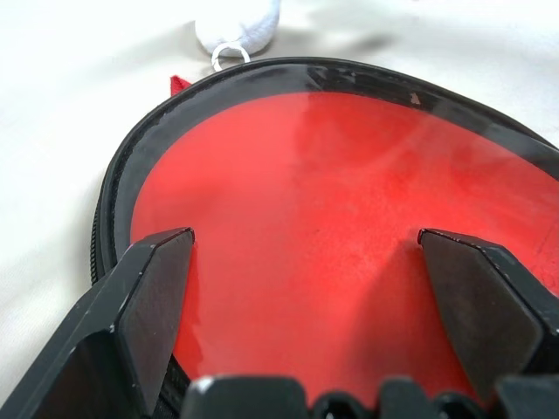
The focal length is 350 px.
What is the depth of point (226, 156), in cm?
13.0
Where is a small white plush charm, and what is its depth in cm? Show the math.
Pixel: (231, 25)
Edge pixels: (196, 30), (274, 30)
Size in the image = 274 − 196 = 78 px
Physical size ≈ 4.8 cm
Distance from the camera = focal length × physical size ÷ size in the image = 350 × 4.8 ÷ 78 = 21.5 cm
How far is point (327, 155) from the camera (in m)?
0.136
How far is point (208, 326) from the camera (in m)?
0.091
